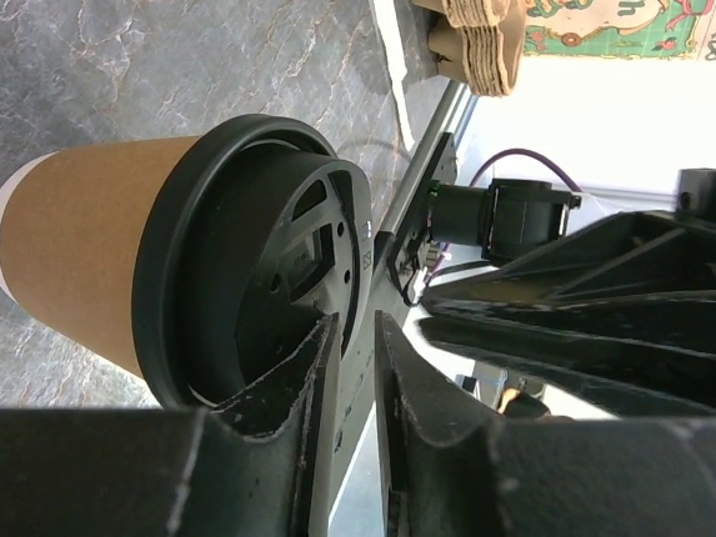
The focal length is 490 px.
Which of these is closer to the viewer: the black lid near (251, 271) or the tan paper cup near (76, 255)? The black lid
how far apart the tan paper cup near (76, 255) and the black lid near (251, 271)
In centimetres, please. 5 cm
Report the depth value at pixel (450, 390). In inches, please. 3 in
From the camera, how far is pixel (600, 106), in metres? 0.69 m
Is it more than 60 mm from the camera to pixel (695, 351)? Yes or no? Yes
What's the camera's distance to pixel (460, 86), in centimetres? 59 cm
